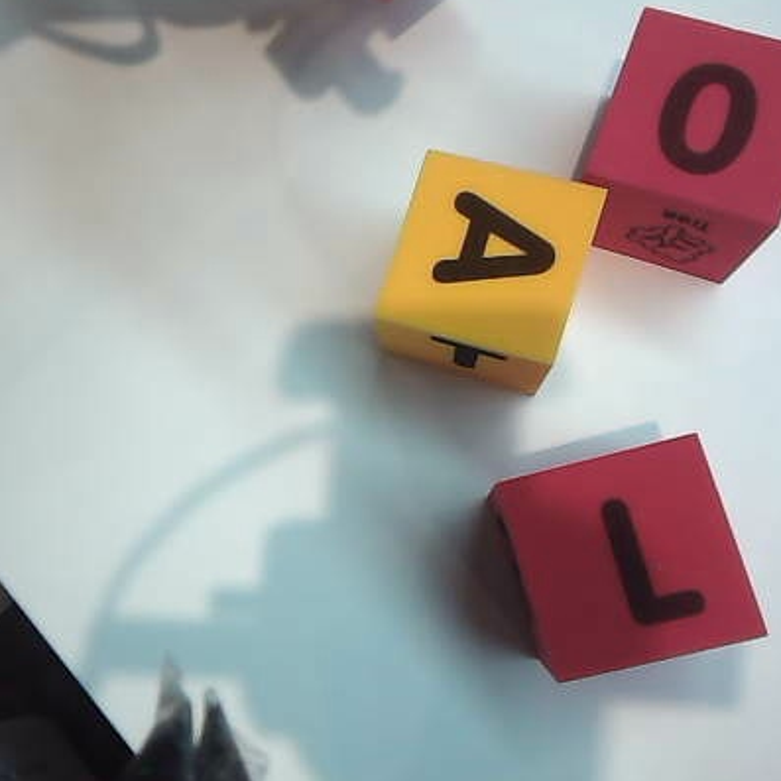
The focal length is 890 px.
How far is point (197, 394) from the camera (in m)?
0.301
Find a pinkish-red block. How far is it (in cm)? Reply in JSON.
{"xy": [711, 111], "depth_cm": 23.7}
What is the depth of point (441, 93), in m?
0.305
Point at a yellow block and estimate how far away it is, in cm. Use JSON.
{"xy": [484, 274], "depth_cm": 24.0}
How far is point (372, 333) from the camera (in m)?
0.294
